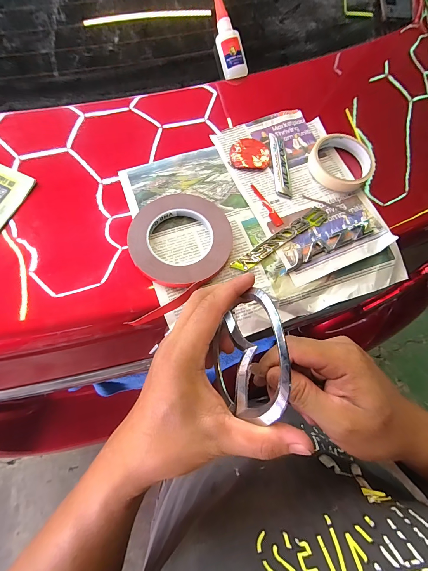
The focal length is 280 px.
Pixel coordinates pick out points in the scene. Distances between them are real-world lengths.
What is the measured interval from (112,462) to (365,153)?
18.91 inches

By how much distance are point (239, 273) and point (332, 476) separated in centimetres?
22.5

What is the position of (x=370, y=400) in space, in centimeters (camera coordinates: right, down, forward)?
(11.3, 8.3, 20.5)

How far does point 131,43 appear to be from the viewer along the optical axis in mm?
422

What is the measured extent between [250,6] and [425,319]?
1.683m

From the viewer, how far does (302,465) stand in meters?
0.285

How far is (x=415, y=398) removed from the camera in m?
1.400

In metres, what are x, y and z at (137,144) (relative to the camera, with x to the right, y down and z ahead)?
(-0.113, -0.208, 0.397)

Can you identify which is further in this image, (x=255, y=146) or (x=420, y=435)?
(x=255, y=146)

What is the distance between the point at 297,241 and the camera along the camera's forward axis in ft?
1.175

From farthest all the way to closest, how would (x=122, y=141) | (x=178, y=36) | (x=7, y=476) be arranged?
(x=7, y=476) > (x=178, y=36) > (x=122, y=141)

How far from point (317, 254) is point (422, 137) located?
3.721ft

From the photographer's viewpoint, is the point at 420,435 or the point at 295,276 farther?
the point at 295,276

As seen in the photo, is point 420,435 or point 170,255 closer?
point 420,435

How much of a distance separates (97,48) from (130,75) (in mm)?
59

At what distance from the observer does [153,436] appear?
19.2cm

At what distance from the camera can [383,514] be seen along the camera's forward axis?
21.8 centimetres

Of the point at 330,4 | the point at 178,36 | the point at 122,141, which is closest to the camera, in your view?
the point at 122,141

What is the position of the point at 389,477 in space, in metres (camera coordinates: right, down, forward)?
(0.180, 0.196, 0.292)

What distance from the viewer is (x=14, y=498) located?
1.138 metres

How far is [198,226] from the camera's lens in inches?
14.03

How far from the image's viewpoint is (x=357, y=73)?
1.795 meters

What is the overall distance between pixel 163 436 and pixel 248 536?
0.126m
